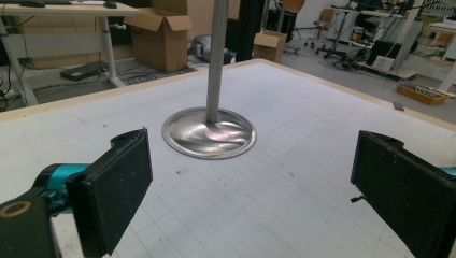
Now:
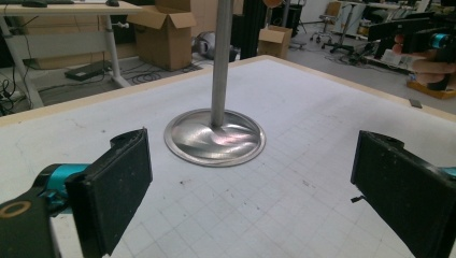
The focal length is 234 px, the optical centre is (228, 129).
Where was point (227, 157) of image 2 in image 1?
[220, 151]
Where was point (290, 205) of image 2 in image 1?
[277, 193]
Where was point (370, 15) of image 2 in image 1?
[363, 22]
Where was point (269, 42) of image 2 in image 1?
[264, 46]
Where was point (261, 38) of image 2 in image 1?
[256, 42]
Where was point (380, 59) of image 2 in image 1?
[372, 65]
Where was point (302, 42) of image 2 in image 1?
[297, 47]
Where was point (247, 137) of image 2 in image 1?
[239, 133]
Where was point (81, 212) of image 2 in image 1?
on the gripper
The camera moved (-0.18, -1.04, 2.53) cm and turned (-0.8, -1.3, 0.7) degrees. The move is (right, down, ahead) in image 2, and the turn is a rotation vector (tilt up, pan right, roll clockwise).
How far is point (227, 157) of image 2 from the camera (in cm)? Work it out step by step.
Match in image 1: (220, 151)
Lens distortion: small
Corrected for the turn = (220, 151) rotated by (0.8, 1.3, -0.7) degrees = (226, 148)
Parallax in y = 148 - 157 = -9 px, too small to triangulate
Depth by eye ≈ 30.0 cm
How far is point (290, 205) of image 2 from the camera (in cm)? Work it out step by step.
Match in image 1: (277, 193)
Lens distortion: small
Corrected for the turn = (277, 193) rotated by (0.8, 1.3, -0.7) degrees = (283, 189)
Parallax in y = 189 - 205 = -16 px
Pixels from centre = 189 - 129 = 60 px
Depth = (focal length * move down - pixels from centre * move ahead) / parallax = (234 * (-1.04) - 60 * 2.53) / (-16) = (-243.36 - 151.8) / (-16) = -395.16 / (-16) = 24.7 cm
